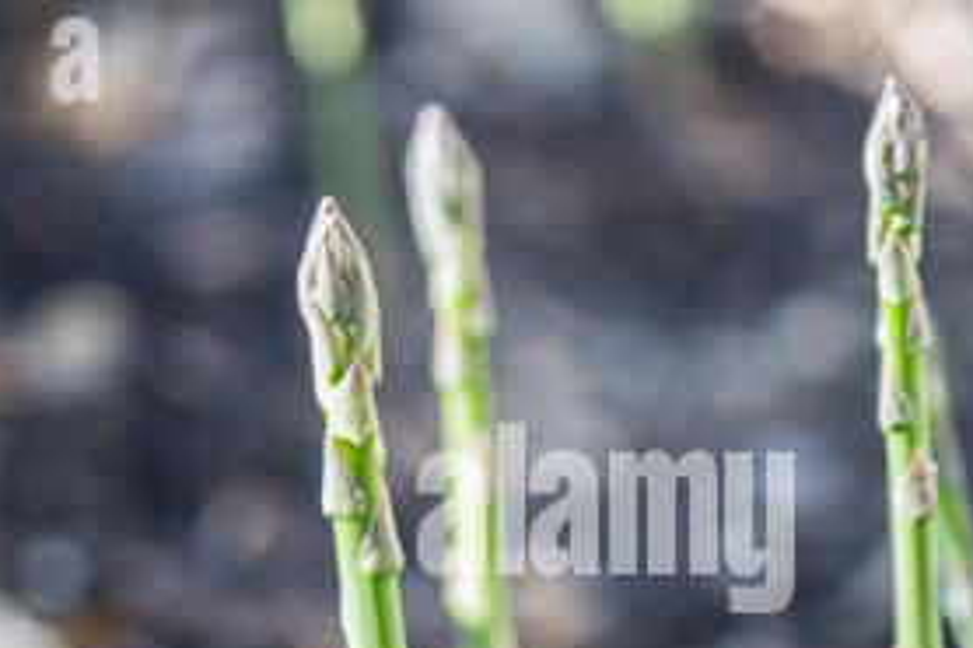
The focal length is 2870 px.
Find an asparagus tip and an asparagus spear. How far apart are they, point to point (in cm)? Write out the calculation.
Asparagus tip: at (337, 299), depth ≈ 48.4 cm
Asparagus spear: at (915, 569), depth ≈ 51.1 cm
Gap in the image plane ≈ 11.0 cm
Depth gap = 51.1 - 48.4 = 2.7 cm
Total distance = sqrt(gap in the image plane^2 + depth gap^2) = sqrt(11.0^2 + 2.7^2) = 11.3 cm
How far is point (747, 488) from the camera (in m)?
0.865
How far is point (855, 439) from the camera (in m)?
0.880
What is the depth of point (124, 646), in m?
0.773
